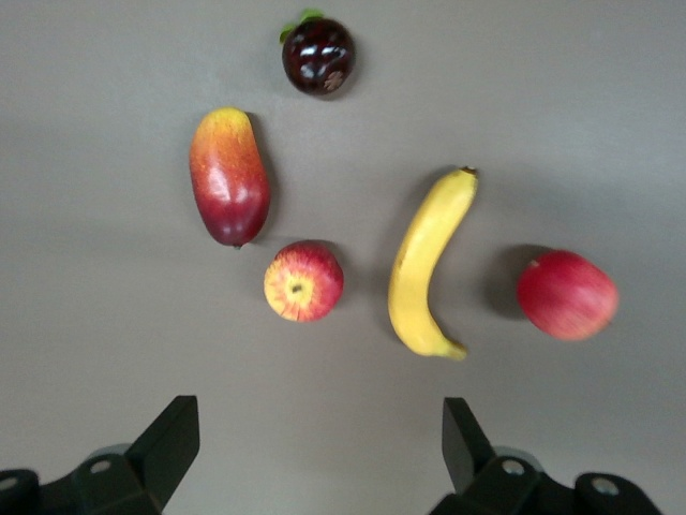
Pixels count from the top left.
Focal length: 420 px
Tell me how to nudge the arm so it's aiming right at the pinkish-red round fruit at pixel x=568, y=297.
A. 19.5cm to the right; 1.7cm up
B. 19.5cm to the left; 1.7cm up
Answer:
A
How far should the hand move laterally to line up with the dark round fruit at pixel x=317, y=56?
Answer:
1.3cm to the left
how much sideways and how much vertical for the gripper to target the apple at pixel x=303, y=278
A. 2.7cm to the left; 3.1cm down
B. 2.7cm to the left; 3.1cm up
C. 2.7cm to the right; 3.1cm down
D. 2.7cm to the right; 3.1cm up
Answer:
B
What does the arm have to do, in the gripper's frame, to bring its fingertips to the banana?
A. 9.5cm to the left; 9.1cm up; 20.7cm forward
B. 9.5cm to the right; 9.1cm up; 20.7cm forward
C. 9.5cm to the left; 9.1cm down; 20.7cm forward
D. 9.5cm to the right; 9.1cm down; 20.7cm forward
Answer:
B
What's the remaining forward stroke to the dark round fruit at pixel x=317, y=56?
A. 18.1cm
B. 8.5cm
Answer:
A
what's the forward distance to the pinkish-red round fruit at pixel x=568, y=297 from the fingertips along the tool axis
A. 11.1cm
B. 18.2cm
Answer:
B
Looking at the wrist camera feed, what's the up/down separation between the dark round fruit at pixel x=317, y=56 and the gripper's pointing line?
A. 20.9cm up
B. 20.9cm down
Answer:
A
